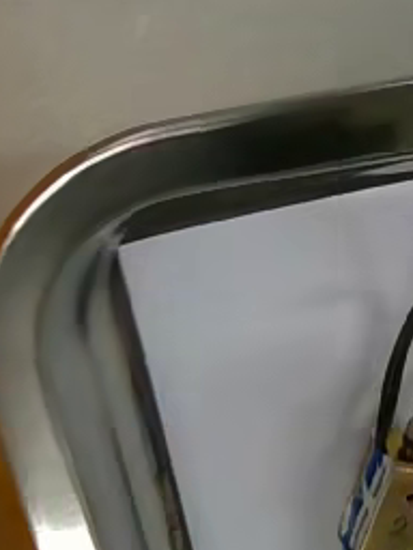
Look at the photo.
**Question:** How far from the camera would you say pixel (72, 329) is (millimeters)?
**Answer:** Around 155 mm.

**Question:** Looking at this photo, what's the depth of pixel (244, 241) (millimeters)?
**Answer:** Around 164 mm.

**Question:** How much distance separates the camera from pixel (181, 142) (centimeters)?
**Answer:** Around 12.8 cm.

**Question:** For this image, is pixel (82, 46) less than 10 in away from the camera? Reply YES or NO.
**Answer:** YES.

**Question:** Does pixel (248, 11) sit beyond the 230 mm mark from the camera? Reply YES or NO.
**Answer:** NO.

